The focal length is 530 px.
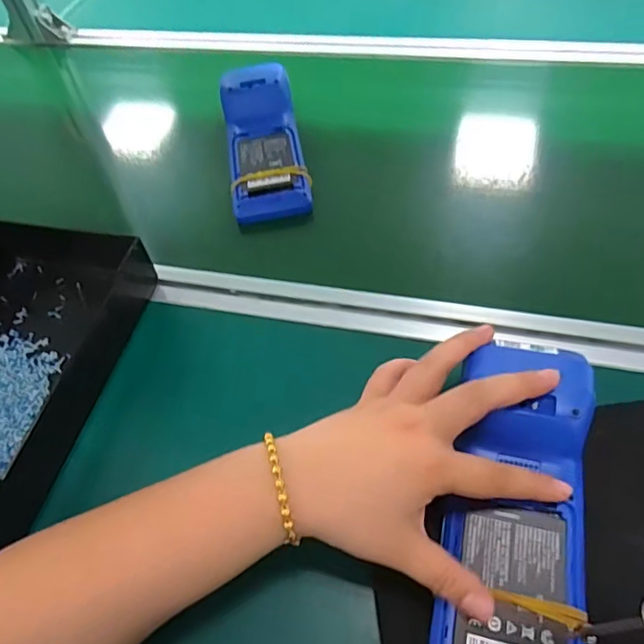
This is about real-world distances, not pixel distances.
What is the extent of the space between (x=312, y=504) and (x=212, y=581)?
69 millimetres

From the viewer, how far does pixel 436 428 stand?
31.5 centimetres

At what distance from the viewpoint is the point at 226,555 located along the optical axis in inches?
11.48

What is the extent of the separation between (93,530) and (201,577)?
0.06 m

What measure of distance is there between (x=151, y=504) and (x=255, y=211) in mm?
323

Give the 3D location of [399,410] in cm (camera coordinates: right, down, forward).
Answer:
(4.8, 5.5, 32.6)

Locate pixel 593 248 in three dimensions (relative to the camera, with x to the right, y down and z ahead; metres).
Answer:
(0.701, -0.189, 1.360)

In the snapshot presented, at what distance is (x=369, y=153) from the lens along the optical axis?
161.3 cm

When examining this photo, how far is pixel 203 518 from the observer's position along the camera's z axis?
29.4 centimetres

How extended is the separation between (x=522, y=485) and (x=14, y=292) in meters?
0.47

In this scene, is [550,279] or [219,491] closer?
[219,491]

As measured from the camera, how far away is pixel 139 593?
0.900 feet

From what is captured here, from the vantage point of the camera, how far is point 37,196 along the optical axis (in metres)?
0.99

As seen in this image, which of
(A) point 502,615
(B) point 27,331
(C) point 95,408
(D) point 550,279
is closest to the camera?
(A) point 502,615

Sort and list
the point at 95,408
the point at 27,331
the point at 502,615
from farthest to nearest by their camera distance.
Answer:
the point at 27,331 → the point at 95,408 → the point at 502,615

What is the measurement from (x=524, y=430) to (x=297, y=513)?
5.88 inches

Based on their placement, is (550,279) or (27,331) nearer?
(27,331)

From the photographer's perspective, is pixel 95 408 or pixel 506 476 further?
pixel 95 408

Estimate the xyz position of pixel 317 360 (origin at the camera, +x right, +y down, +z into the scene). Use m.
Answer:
(-0.004, 0.034, 0.473)

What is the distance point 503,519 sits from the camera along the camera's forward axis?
0.32 meters

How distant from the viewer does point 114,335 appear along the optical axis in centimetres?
43.9

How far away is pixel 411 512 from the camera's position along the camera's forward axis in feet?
0.97

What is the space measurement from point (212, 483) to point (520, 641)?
0.616 ft
